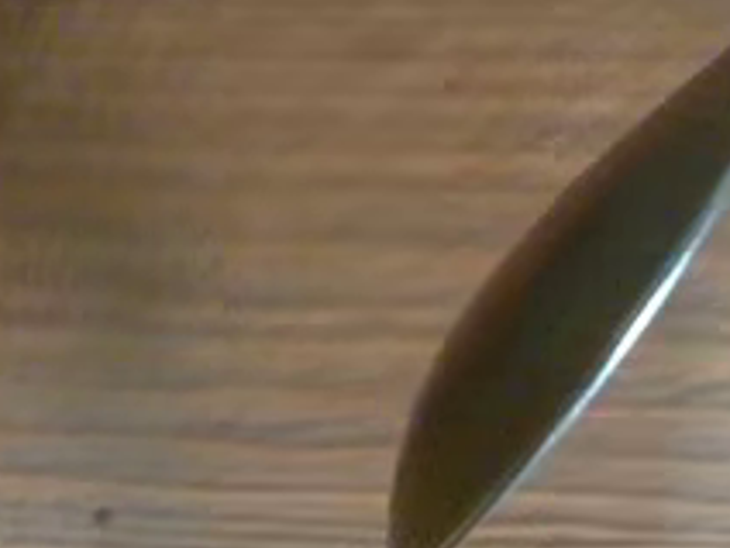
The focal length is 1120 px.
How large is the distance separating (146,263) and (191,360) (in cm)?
1.2

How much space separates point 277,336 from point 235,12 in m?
0.04

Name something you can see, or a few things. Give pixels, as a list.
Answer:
- spoon (600, 287)

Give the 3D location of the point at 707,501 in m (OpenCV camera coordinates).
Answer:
(0.041, 0.027, 0.129)

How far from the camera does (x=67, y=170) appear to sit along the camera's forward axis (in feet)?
0.41

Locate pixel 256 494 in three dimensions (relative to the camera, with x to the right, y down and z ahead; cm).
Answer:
(-1.3, 2.6, 13.4)

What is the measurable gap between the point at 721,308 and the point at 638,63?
29 mm

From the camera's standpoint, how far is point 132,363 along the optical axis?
131 millimetres

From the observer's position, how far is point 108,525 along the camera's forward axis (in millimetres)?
137

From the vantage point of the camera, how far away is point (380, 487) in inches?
5.21

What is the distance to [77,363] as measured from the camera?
0.13 m

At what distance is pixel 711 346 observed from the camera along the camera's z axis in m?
0.12

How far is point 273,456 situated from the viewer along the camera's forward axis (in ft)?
0.44

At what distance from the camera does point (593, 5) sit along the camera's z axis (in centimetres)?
11.7

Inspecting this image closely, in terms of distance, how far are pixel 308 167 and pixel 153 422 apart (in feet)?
0.12
